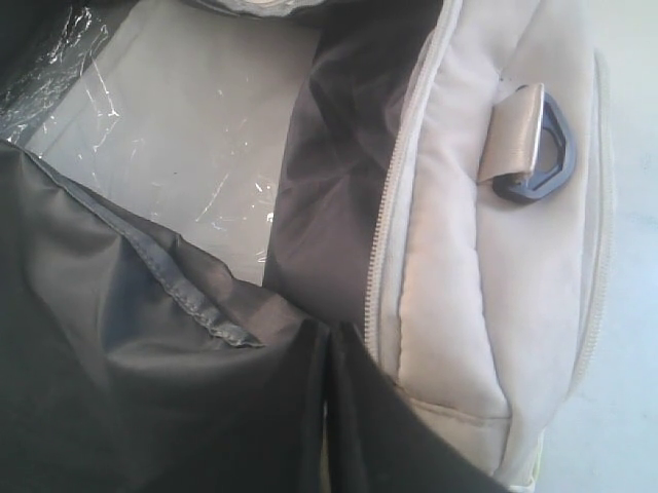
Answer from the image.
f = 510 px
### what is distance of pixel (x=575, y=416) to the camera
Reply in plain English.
It's 0.320m away.

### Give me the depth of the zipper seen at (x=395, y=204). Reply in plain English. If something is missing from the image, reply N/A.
Maybe 0.168m.

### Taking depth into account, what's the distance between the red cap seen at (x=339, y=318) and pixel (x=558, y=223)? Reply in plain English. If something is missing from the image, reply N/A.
N/A

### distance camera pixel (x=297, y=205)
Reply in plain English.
I'd say 0.269m.

